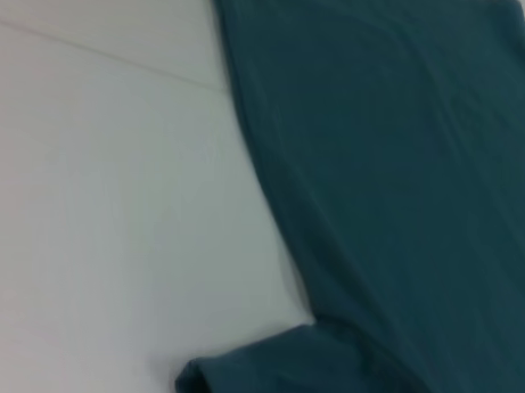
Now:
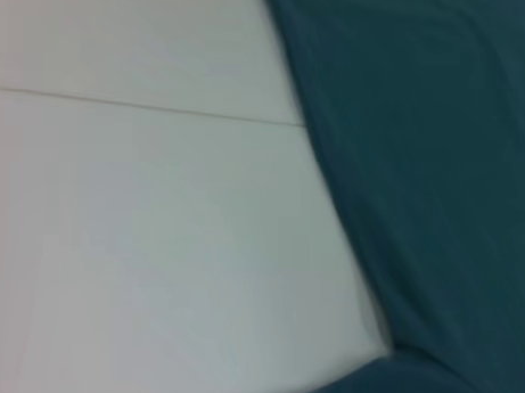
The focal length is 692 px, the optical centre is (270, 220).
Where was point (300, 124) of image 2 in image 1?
[224, 88]
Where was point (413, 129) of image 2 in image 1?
[340, 115]
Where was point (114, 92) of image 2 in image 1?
[25, 16]
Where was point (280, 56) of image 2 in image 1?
[212, 22]
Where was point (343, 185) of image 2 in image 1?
[263, 152]
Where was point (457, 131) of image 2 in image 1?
[382, 125]
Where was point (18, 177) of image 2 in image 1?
out of view
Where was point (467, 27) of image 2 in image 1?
[400, 37]
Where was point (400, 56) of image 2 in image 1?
[333, 47]
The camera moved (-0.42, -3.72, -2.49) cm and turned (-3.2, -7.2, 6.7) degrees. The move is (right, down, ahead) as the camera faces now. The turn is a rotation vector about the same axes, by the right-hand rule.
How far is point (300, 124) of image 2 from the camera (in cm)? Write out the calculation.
Same point in image 1: (224, 88)
Lens distortion: small
Corrected for the turn = (224, 88) rotated by (3.2, 7.2, -6.7) degrees = (293, 49)
Shift in y = 49 - 124 = -75 px
Pixels from centre = 49 - 220 = -171 px
Depth = (focal length * move down - pixels from centre * move ahead) / shift = (692 * (-3.72) - (-171) * (-2.49)) / (-75) = (-2574.24 - 425.79) / (-75) = -3000.03 / (-75) = 40.0 cm
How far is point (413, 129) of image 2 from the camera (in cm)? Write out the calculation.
Same point in image 1: (340, 115)
Lens distortion: small
Corrected for the turn = (340, 115) rotated by (3.2, 7.2, -6.7) degrees = (415, 60)
Shift in y = 60 - 129 = -69 px
Pixels from centre = 60 - 220 = -160 px
Depth = (focal length * move down - pixels from centre * move ahead) / shift = (692 * (-3.72) - (-160) * (-2.49)) / (-69) = (-2574.24 - 398.4) / (-69) = -2972.64 / (-69) = 43.1 cm
